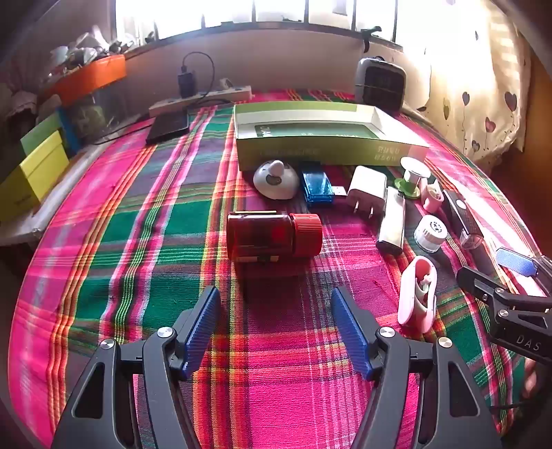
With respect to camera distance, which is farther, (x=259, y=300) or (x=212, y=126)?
(x=212, y=126)

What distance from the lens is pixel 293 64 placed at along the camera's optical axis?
0.44m

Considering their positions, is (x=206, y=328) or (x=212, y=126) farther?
(x=212, y=126)

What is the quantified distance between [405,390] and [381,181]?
0.17 metres

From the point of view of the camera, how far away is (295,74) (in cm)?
46.4

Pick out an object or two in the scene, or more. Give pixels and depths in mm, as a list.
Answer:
- dark tablet (169, 126): 294 mm
- power strip (200, 98): 388 mm
- silver lighter (392, 221): 150 mm
- white charger (367, 188): 159 mm
- dark heater (380, 83): 329 mm
- red-capped brown jar (273, 237): 118 mm

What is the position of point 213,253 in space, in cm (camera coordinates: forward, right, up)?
(14.2, -4.3, -1.3)

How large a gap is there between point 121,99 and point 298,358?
0.71 m

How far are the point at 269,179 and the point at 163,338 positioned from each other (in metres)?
0.14

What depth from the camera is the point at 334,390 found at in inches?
3.35

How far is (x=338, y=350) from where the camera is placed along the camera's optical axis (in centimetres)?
10.0

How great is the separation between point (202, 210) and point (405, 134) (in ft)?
0.94

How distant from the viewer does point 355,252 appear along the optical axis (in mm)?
143

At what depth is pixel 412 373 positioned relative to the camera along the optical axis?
8.5 cm

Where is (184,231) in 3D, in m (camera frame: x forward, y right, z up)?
(0.155, -0.070, 0.002)

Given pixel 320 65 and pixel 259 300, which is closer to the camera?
pixel 259 300

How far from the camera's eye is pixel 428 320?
0.09 meters

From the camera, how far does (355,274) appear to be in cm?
13.1
